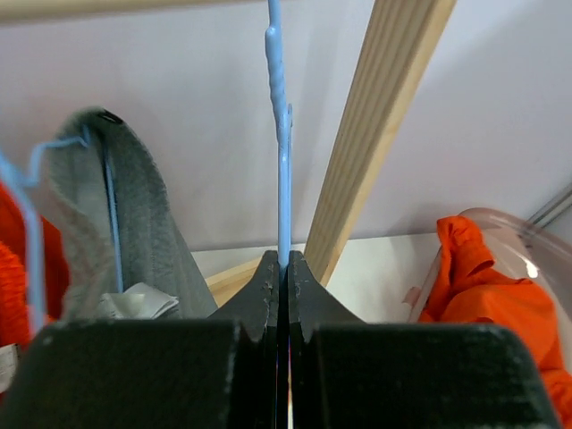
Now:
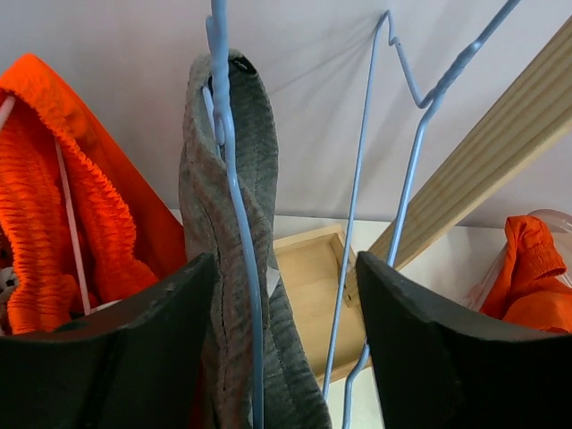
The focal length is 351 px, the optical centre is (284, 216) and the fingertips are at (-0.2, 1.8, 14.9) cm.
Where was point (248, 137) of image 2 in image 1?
[138, 179]
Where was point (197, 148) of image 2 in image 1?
[52, 195]
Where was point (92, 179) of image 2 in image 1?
out of view
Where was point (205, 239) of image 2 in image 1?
[81, 274]
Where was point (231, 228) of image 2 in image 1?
[91, 259]
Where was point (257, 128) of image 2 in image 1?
[144, 170]
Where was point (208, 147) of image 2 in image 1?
[57, 192]
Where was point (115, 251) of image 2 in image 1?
[10, 299]
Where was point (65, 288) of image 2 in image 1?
out of view
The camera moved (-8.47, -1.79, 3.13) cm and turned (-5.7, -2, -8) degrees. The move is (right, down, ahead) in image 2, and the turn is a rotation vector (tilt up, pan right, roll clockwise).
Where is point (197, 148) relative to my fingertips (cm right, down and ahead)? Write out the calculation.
In image 1: (52, 195)
Lens distortion: small
Without the rotation = (52, 195) rotated by (5.7, 2, 8) degrees = (73, 129)
Parallax in x = 73 - 197 = -124 px
Pixels from centre = 73 - 284 = -211 px
Depth = (focal length * move right - pixels from centre * move ahead) / parallax = (351 * (-8.47) - (-211) * 3.13) / (-124) = (-2972.97 - (-660.43)) / (-124) = -2312.54 / (-124) = 18.6 cm
Right of the camera = (x - centre x) * depth / focal length = (197 - 284) * 18.6 / 351 = -4.6 cm
Down from the camera = (y - centre y) * depth / focal length = (148 - 216) * 18.6 / 351 = -3.6 cm
Offset = (right, down, depth) - fingertips = (-4.6, -3.6, 18.6) - (-0.2, 1.8, 14.9) = (-4.4, -5.4, 3.7) cm
If I closed now, would that point be between the fingertips? no
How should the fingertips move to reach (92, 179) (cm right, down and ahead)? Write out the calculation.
In image 1: out of view, so can't triangulate
Depth: about 22.7 cm
Right of the camera = (x - centre x) * depth / focal length = (92 - 284) * 22.7 / 351 = -12.4 cm
Down from the camera = (y - centre y) * depth / focal length = (179 - 216) * 22.7 / 351 = -2.4 cm
Offset = (right, down, depth) - fingertips = (-12.4, -2.4, 22.7) - (-0.2, 1.8, 14.9) = (-12.2, -4.2, 7.8) cm
If I closed now, would that point be between the fingertips? no
